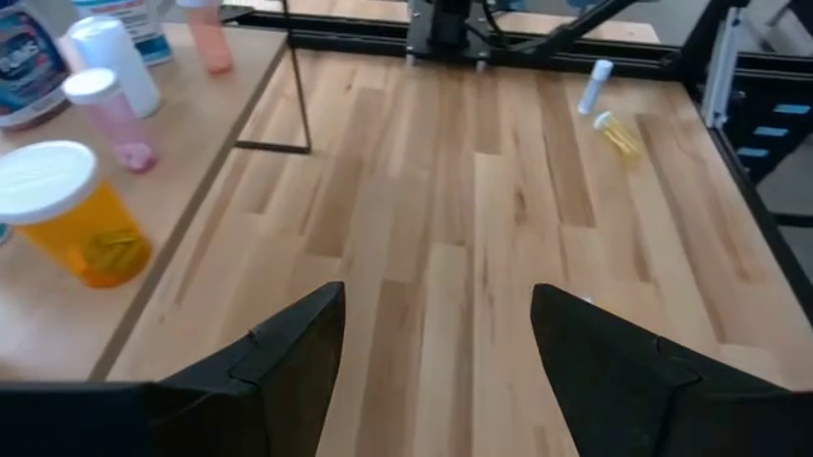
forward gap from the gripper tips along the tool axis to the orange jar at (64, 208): 6.8 cm.
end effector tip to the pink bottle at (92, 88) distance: 23.9 cm.
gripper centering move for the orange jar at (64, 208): 15.7 cm to the left, then 0.6 cm up.
